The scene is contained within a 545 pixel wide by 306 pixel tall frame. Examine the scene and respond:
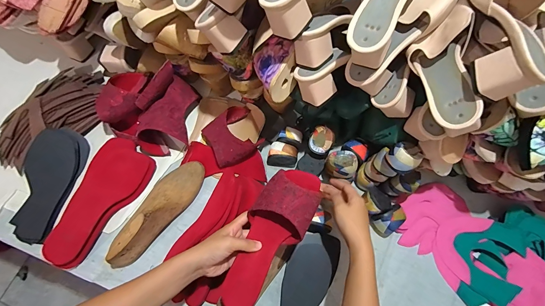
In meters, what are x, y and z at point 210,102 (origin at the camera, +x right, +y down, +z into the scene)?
(-0.142, -0.116, 0.649)

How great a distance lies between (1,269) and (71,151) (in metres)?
1.14

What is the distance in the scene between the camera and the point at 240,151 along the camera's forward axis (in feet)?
1.89

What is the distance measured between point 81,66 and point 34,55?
0.20 m

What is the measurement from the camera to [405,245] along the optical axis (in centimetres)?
57.2

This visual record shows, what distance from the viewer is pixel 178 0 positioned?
455 mm

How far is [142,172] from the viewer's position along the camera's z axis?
0.58 meters

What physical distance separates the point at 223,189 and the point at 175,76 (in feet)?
0.89

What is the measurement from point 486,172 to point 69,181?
814 millimetres

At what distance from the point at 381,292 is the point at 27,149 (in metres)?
0.77

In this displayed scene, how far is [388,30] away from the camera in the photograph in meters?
0.37

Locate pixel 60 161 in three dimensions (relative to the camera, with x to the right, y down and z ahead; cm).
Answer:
(-42.2, 1.6, 56.1)

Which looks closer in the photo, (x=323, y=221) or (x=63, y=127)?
(x=323, y=221)

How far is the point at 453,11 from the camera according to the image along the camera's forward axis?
0.41 metres

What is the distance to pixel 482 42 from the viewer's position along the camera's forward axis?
1.382 ft

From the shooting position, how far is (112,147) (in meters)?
0.60

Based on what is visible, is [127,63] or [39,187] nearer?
[39,187]

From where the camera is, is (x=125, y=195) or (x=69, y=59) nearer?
(x=125, y=195)

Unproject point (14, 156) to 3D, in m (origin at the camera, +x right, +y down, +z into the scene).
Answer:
(-0.537, 0.007, 0.586)

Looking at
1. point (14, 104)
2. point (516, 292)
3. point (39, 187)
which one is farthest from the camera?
point (14, 104)

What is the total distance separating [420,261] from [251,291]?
353 mm

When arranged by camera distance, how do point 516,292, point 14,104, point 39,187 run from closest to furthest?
point 516,292 → point 39,187 → point 14,104

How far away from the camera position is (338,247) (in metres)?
0.56
